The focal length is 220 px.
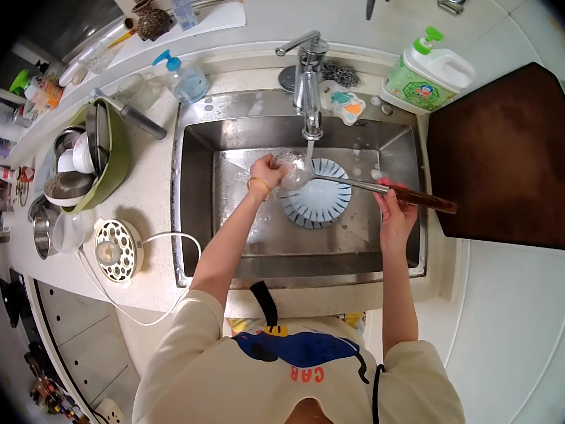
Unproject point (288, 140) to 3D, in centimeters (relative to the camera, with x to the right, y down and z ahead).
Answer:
(1.6, -23.6, 69.1)

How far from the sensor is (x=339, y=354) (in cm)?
24.1

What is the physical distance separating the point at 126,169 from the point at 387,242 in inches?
24.53

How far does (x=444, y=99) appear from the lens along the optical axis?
34.2cm

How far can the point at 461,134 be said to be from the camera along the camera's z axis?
31.9 centimetres

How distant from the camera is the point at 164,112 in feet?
1.527

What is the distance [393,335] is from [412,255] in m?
0.213

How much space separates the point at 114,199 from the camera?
45.7 centimetres

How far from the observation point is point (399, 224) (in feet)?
1.098

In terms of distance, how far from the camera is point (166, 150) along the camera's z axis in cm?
45.9

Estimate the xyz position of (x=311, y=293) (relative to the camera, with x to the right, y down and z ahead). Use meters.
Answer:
(0.060, 0.173, 0.439)

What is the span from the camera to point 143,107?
46.1 centimetres

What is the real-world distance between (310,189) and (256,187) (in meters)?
0.228

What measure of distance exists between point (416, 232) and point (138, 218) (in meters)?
0.684

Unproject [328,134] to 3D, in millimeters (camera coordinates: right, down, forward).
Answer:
(178, -307, 811)

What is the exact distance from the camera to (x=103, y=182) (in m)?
0.448
